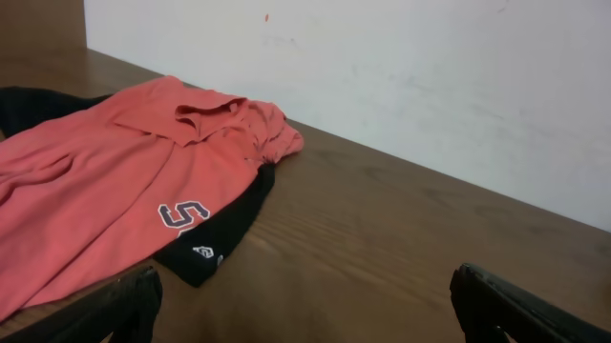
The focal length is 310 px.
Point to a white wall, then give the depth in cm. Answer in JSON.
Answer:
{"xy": [431, 77], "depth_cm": 54.4}

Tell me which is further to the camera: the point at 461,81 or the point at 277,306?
the point at 461,81

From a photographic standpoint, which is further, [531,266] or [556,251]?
[556,251]

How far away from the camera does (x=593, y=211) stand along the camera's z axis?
0.612 metres

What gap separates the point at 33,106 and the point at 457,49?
614 mm

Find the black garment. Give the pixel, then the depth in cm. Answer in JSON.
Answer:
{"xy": [224, 229], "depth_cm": 32.0}

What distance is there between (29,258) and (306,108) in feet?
1.557

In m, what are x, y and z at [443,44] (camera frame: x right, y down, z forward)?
(0.226, -0.214, 0.515)

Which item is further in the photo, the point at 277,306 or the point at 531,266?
the point at 531,266

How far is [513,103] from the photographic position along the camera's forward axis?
0.541 m

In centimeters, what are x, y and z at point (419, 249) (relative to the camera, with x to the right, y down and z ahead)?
(14.3, 10.0, 39.8)

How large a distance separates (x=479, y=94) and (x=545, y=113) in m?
0.120

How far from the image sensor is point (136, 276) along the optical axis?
8.2 cm

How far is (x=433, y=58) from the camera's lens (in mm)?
528

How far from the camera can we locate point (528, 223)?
551 mm

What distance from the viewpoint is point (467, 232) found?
466 mm

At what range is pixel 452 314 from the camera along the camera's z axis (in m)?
0.324

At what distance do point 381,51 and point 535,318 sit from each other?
53.6 cm

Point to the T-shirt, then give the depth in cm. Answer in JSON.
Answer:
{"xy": [86, 181], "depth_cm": 28.5}

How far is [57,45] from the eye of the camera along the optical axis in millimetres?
569
